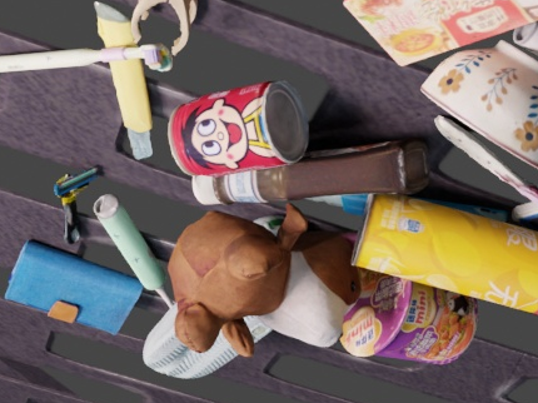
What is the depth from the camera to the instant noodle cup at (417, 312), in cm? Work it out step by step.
Edges: (347, 311), (474, 336)
Actual span across the line of sight ≈ 12.0 cm
Span in pixels = sqrt((474 - 347)^2 + (336 - 311)^2) = 129 px
Focal length ≈ 1150 px
Depth = focal length * actual span / span in pixels = 1150 * 12.0 / 129 = 107.0 cm
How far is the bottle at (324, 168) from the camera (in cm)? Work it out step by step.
Edges: (191, 182), (428, 165)
Actual span across the line of sight ≈ 19.5 cm
Span in pixels = sqrt((428 - 191)^2 + (182 - 165)^2) = 238 px
Depth = focal length * actual span / span in pixels = 1150 * 19.5 / 238 = 94.2 cm
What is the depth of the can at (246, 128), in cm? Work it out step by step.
Edges: (169, 144), (307, 119)
Actual span across the line of sight ≈ 11.1 cm
Span in pixels = sqrt((307 - 169)^2 + (144 - 119)^2) = 140 px
Depth = focal length * actual span / span in pixels = 1150 * 11.1 / 140 = 91.2 cm
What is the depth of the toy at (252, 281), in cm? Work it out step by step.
Edges: (169, 280), (360, 280)
Actual span across the line of sight ≈ 16.3 cm
Span in pixels = 360 - 169 = 191 px
Depth = focal length * actual span / span in pixels = 1150 * 16.3 / 191 = 98.1 cm
